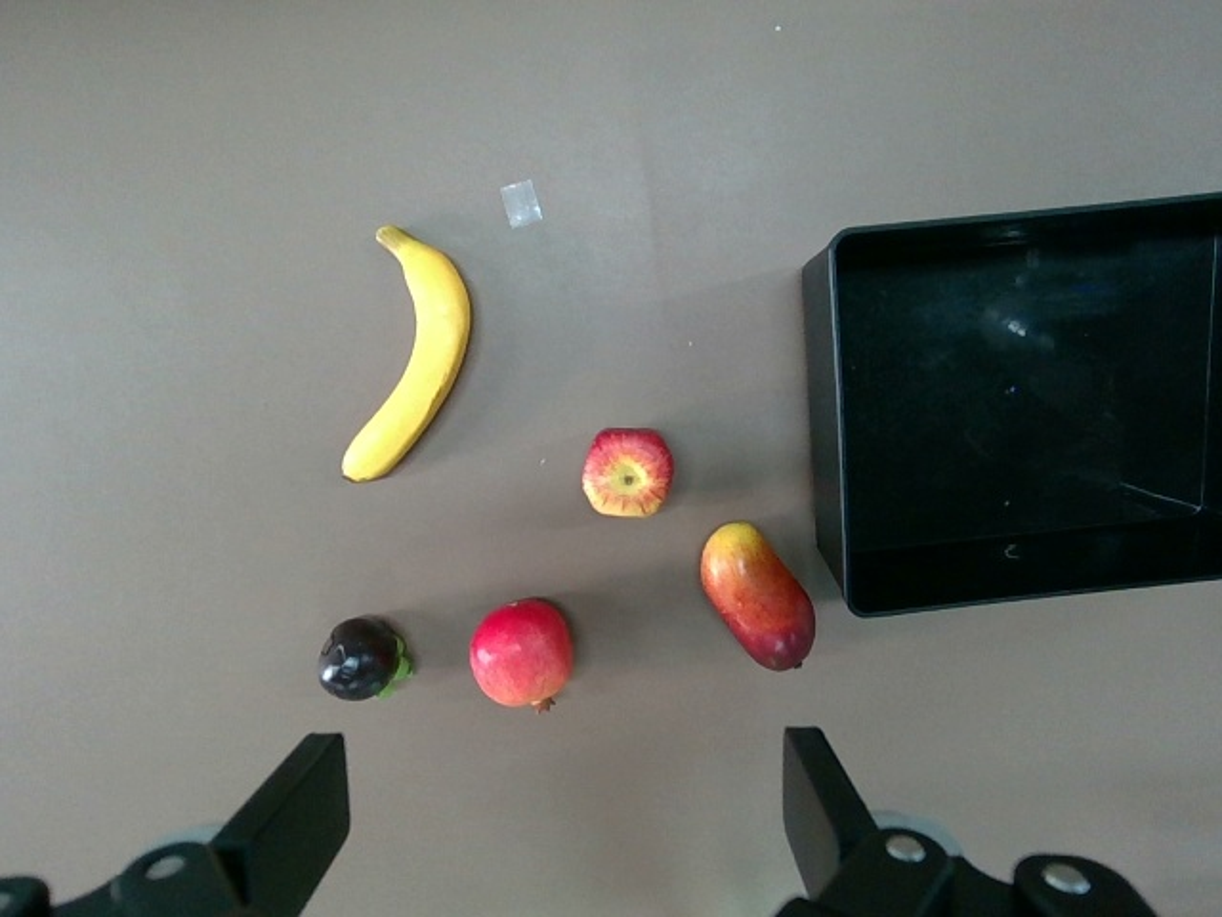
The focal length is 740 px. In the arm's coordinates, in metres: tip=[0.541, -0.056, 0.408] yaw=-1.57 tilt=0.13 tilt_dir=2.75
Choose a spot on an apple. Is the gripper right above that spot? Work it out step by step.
Apple: at (629, 472)
Spot straight below the gripper: (627, 450)
Gap right in the image ~ 0.002 m
Gap up in the image ~ -0.016 m
Image right, in the arm's axes = (cos(yaw), sin(yaw)) = (cos(-1.57), sin(-1.57)) = (0.001, -1.000)
Image up, in the arm's axes = (-sin(yaw), cos(yaw)) = (1.000, 0.001)
Move = gap right * image right + gap up * image up = 0.002 * (0.001, -1.000) + (-0.016) * (1.000, 0.001) = (-0.016, -0.002) m
Target = tip + move = (0.541, -0.056) + (-0.016, -0.002) = (0.525, -0.058) m
Length of the move = sqrt((-0.016)**2 + (-0.002)**2) = 0.016 m
Lined up (within 0.02 m)? 0.016 < 0.02, so yes
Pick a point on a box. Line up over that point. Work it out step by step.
Box: at (831, 440)
Spot straight below the gripper: (627, 450)
Gap right in the image ~ 0.136 m
Gap up in the image ~ 0.008 m
Image right, in the arm's axes = (cos(yaw), sin(yaw)) = (cos(-1.57), sin(-1.57)) = (0.001, -1.000)
Image up, in the arm's axes = (-sin(yaw), cos(yaw)) = (1.000, 0.001)
Move = gap right * image right + gap up * image up = 0.136 * (0.001, -1.000) + 0.008 * (1.000, 0.001) = (0.008, -0.136) m
Target = tip + move = (0.541, -0.056) + (0.008, -0.136) = (0.549, -0.192) m
Length of the move = sqrt(0.008**2 + (-0.136)**2) = 0.136 m
Lined up before moving (within 0.02 m)? 0.136 >= 0.02, so no
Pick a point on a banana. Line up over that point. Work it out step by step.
Banana: at (415, 360)
Spot straight below the gripper: (627, 450)
Gap right in the image ~ -0.150 m
Gap up in the image ~ 0.063 m
Image right, in the arm's axes = (cos(yaw), sin(yaw)) = (cos(-1.57), sin(-1.57)) = (0.001, -1.000)
Image up, in the arm's axes = (-sin(yaw), cos(yaw)) = (1.000, 0.001)
Move = gap right * image right + gap up * image up = -0.150 * (0.001, -1.000) + 0.063 * (1.000, 0.001) = (0.063, 0.150) m
Target = tip + move = (0.541, -0.056) + (0.063, 0.150) = (0.604, 0.094) m
Length of the move = sqrt(0.063**2 + 0.150**2) = 0.163 m
Lined up before moving (within 0.02 m)? 0.163 >= 0.02, so no
